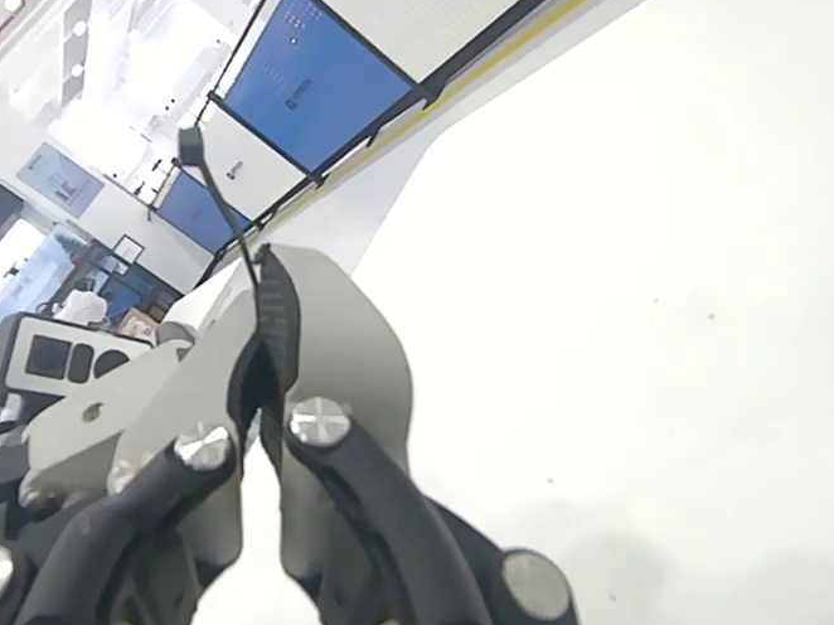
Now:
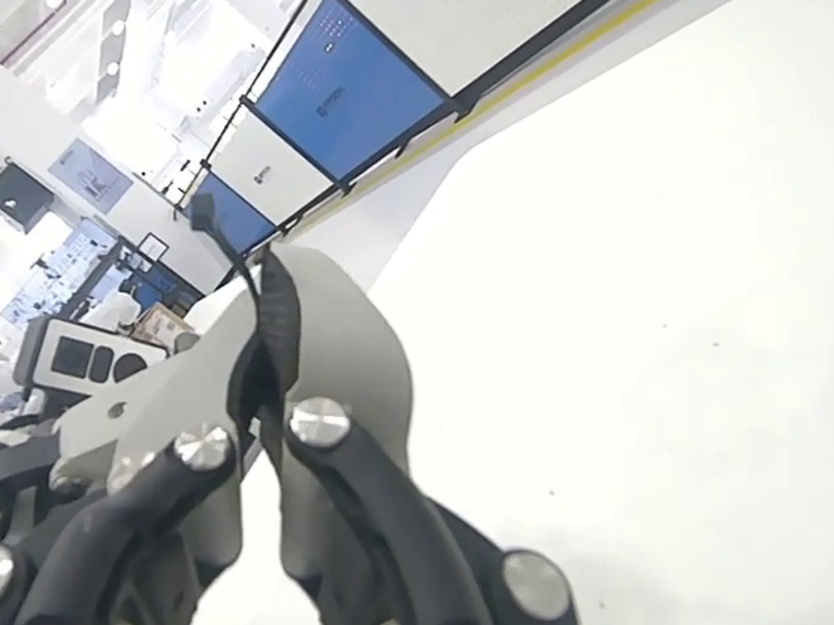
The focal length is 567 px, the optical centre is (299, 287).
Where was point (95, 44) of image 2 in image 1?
[57, 46]
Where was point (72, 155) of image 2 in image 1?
[40, 160]
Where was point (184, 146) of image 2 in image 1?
[154, 146]
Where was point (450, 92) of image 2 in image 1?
[417, 79]
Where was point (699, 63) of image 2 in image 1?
[663, 32]
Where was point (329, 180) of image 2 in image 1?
[302, 173]
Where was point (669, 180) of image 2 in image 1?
[640, 150]
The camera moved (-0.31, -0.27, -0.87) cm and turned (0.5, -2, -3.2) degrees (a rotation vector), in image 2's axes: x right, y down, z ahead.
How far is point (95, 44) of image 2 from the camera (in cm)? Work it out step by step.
In image 1: (57, 46)
Lens distortion: small
Without the rotation = (57, 46) rotated by (-0.5, 2, 3.2) degrees = (94, 43)
Parallax in x = 94 - 95 = -1 px, too small to triangulate
Depth by eye ≈ 548.3 cm
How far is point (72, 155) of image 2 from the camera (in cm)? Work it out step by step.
In image 1: (40, 160)
Lens distortion: small
Without the rotation = (40, 160) rotated by (-0.5, 2, 3.2) degrees = (71, 154)
Parallax in x = 71 - 72 = -1 px, too small to triangulate
Depth by eye ≈ 388.4 cm
